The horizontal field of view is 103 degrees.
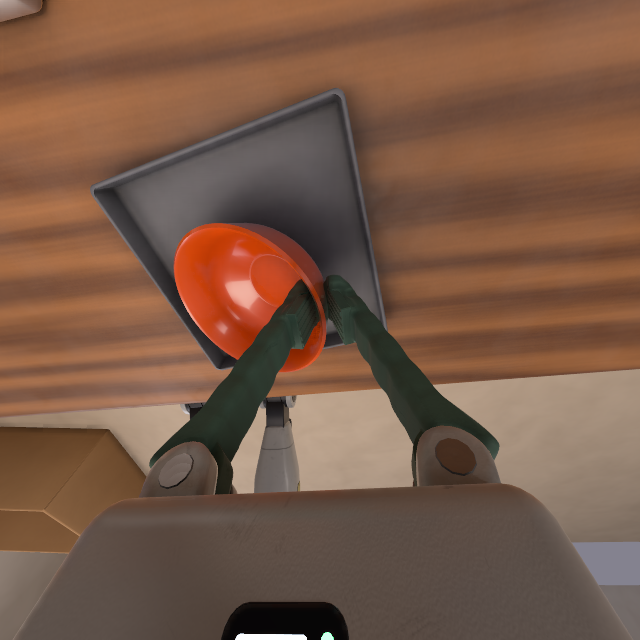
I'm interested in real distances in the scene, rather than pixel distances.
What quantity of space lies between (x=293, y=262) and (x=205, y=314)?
0.364ft

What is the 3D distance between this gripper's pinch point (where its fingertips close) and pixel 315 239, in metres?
0.058

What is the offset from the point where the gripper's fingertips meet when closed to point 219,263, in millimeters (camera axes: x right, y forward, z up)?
(-82, 25, 29)

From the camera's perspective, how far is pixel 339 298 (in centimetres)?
14.5

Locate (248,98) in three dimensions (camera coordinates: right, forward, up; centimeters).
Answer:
(-4.6, 16.1, 14.3)

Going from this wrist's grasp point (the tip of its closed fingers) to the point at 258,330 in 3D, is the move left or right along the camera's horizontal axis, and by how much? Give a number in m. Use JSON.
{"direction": "left", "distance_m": 0.058}

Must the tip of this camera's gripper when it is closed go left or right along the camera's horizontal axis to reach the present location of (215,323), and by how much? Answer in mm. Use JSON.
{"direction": "left", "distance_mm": 91}

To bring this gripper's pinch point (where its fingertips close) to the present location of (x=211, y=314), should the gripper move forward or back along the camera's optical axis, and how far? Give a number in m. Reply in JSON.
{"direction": "forward", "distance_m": 0.036}

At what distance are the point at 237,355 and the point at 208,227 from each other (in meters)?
0.109

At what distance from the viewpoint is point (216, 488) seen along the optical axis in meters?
0.075

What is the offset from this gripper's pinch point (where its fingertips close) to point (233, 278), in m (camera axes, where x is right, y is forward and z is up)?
(-0.075, 0.037, 0.019)

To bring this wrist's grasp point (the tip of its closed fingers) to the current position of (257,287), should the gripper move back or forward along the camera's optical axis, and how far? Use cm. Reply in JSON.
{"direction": "forward", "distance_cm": 4.2}

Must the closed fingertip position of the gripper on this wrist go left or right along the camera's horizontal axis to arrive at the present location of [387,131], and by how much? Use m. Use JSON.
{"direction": "right", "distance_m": 0.044}

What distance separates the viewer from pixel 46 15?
0.471 ft

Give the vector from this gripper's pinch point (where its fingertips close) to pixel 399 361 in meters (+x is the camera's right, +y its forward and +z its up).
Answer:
(0.030, -0.077, -0.033)

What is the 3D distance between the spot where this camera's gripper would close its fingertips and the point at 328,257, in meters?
0.053

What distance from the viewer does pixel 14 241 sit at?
218mm

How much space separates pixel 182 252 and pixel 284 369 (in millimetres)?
110

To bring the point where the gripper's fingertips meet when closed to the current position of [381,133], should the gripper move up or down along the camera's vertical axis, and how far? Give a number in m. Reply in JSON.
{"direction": "up", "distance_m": 0.110}

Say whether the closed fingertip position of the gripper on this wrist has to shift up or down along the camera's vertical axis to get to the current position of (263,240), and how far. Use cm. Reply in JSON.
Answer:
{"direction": "up", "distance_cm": 2.7}
